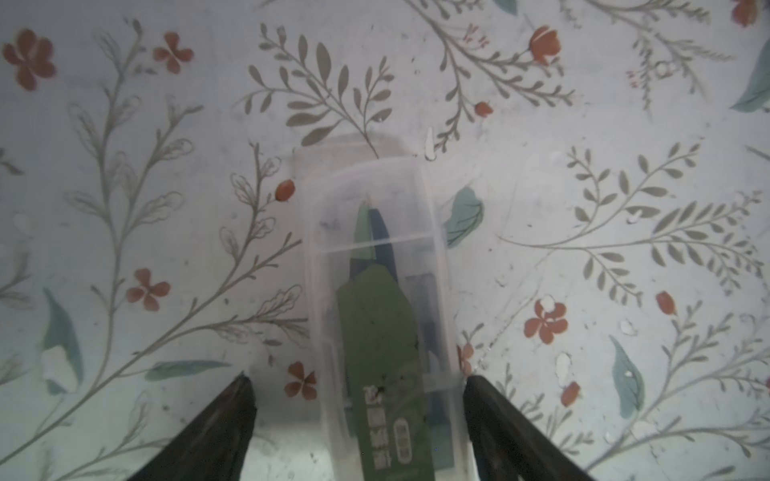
left/right distance from the fingertips to the green card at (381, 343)
Answer in a sentence.
The side offset from the fingertips to the green card works out to 0.4 centimetres to the right.
Tell me how far into the scene the green card sits, measured from the camera. Answer in a sentence.
The camera is separated from the green card by 8.1 centimetres.
Wrist camera view: which way, up or down, to aim the gripper at the green card? Answer in a sentence.
In the gripper's camera frame, the direction toward the green card is up.
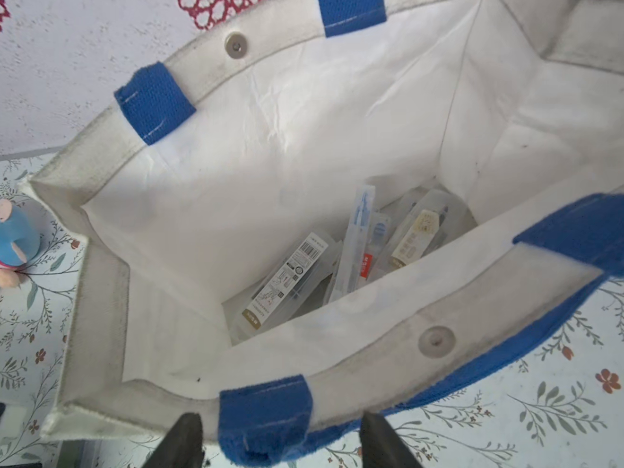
left/right distance from the fingertips to the bag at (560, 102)
Answer in a sentence.
The side offset from the fingertips to the bag works out to 14.7 centimetres to the right.
Tell me how far into the scene the bag sits, measured from the camera. Answer in a sentence.
The camera is separated from the bag by 16.8 centimetres.
Wrist camera view: which way, up or down, to aim the gripper at the bag? Answer in a sentence.
In the gripper's camera frame, the direction toward the bag is up.
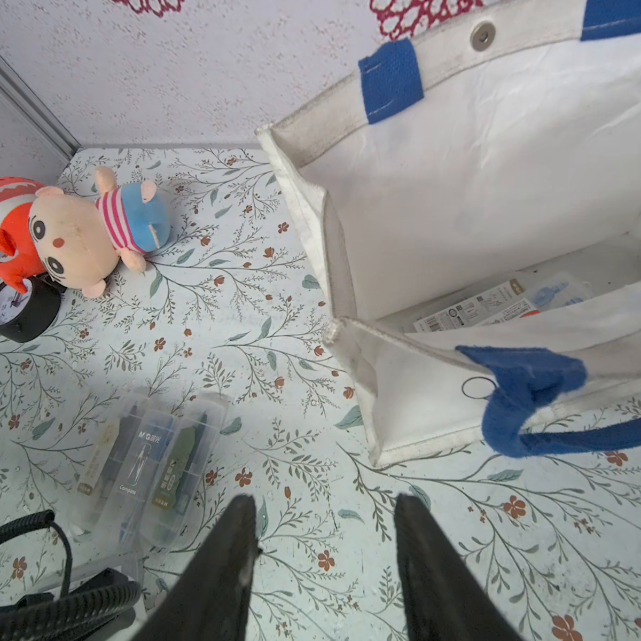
left/right distance from the fingertips to the bag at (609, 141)
Answer in a sentence.
The side offset from the fingertips to the bag works out to 21.1 centimetres to the right.
Tell me how far into the scene the bag sits, measured from the camera. Answer in a sentence.
The camera is separated from the bag by 26.9 centimetres.
Wrist camera view: which way, up or down, to aim the gripper at the bag? Answer in a sentence.
In the gripper's camera frame, the direction toward the bag is up.
